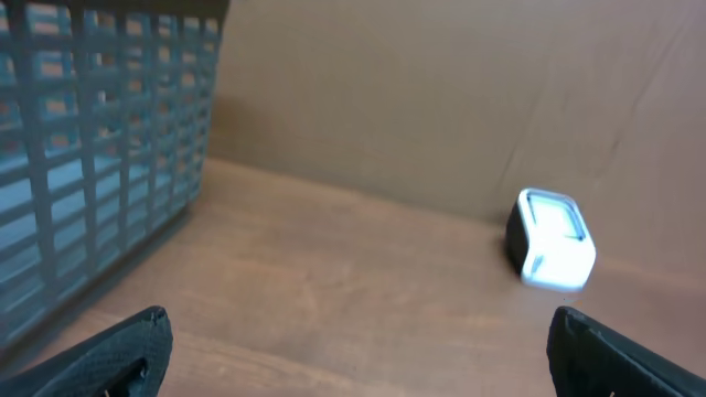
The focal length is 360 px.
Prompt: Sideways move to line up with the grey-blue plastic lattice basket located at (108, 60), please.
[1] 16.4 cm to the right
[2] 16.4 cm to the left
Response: [2]

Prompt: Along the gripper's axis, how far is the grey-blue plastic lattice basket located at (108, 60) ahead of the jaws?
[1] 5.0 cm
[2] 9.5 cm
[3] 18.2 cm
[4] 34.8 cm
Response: [3]

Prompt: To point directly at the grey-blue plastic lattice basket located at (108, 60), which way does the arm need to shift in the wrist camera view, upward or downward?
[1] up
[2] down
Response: [1]

